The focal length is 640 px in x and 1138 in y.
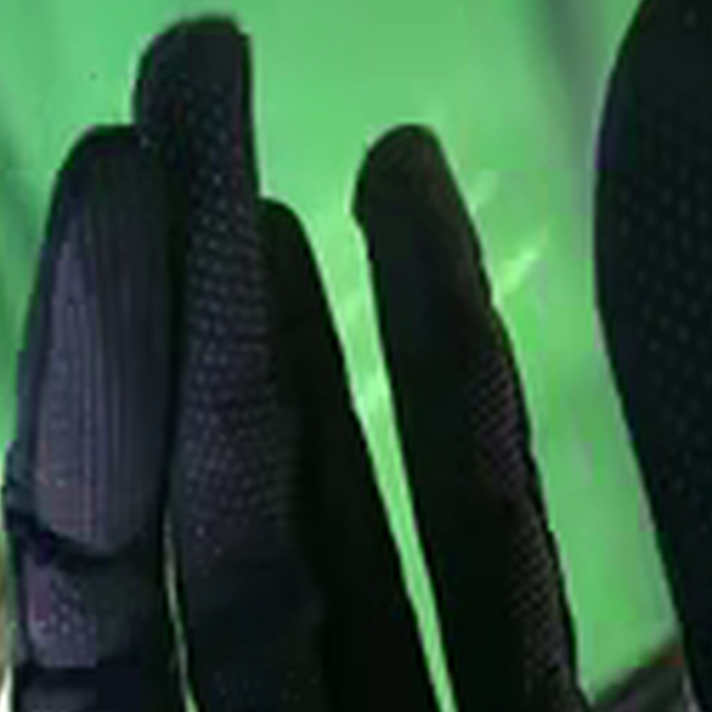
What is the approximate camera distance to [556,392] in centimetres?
115.1

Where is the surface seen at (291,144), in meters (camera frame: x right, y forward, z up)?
(-0.115, 1.161, 0.211)

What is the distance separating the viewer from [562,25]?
1072 mm

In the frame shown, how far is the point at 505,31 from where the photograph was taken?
3.515 feet

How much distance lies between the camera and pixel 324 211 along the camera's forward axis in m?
1.165

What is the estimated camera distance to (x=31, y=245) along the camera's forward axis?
3.991 ft

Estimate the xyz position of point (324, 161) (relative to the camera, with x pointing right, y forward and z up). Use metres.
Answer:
(-0.055, 1.157, 0.194)

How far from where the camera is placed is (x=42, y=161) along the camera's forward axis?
1206 mm

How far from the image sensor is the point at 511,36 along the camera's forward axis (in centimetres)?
107.2

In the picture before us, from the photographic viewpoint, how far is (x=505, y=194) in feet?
3.682

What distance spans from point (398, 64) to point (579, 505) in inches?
22.03

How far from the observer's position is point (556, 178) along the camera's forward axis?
1.115 m

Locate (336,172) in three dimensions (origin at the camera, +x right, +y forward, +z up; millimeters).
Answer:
(-35, 1157, 182)
